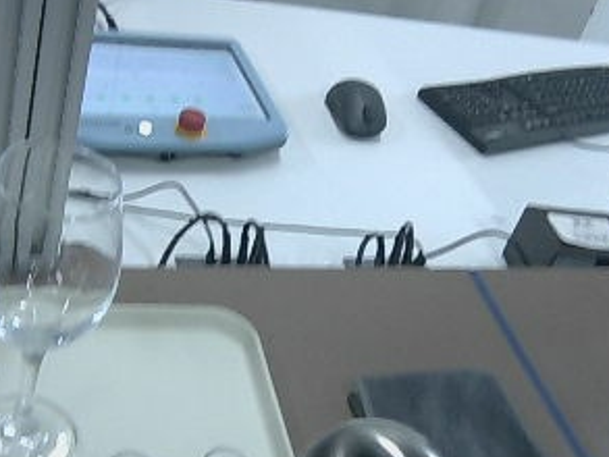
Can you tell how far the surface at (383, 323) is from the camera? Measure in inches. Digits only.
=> 30.3
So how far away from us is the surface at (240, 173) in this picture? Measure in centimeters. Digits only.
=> 105.8
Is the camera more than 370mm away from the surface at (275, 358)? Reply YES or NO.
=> YES
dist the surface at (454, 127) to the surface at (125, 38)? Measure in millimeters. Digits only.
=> 437
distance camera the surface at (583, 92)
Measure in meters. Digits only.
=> 1.446
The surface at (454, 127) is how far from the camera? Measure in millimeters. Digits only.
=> 1280
